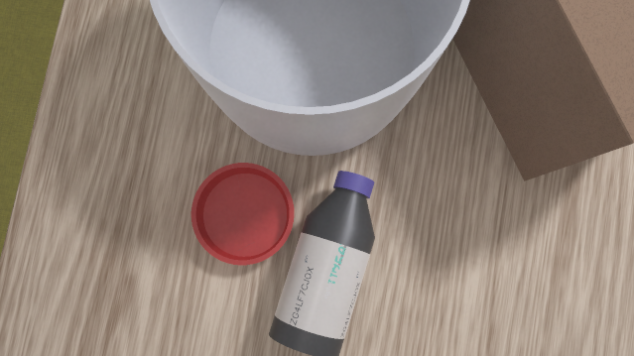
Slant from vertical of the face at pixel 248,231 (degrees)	90
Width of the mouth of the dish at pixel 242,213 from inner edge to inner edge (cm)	8
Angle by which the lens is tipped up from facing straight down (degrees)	9
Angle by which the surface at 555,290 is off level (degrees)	0
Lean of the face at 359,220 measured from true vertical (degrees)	49
